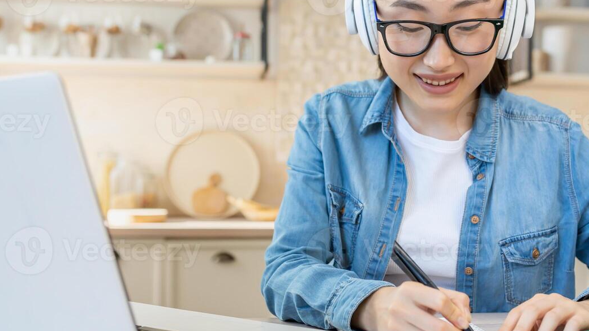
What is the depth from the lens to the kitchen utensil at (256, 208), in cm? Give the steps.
Opposite edges: (228, 200), (277, 215)
Real size across the line of sight ~ 20.8 cm
Size in pixels = sqrt((277 - 228)**2 + (215 - 200)**2) = 51 px
Focal length ~ 730 px
Depth = focal length * real size / size in pixels = 730 * 20.8 / 51 = 297.7 cm
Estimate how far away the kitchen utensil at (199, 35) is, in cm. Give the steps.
Opposite edges: (173, 35), (233, 35)
Real size across the line of sight ~ 27.4 cm
Size in pixels = 233 - 173 = 60 px
Depth = focal length * real size / size in pixels = 730 * 27.4 / 60 = 333.4 cm
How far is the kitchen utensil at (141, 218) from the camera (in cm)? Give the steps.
Opposite edges: (106, 218), (167, 216)
Real size across the line of sight ~ 23.4 cm
Size in pixels = sqrt((167 - 106)**2 + (218 - 216)**2) = 61 px
Depth = focal length * real size / size in pixels = 730 * 23.4 / 61 = 280.0 cm
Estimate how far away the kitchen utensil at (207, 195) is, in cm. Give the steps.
Opposite edges: (214, 173), (214, 218)
Real size across the line of sight ~ 19.3 cm
Size in pixels = 218 - 173 = 45 px
Depth = focal length * real size / size in pixels = 730 * 19.3 / 45 = 313.1 cm
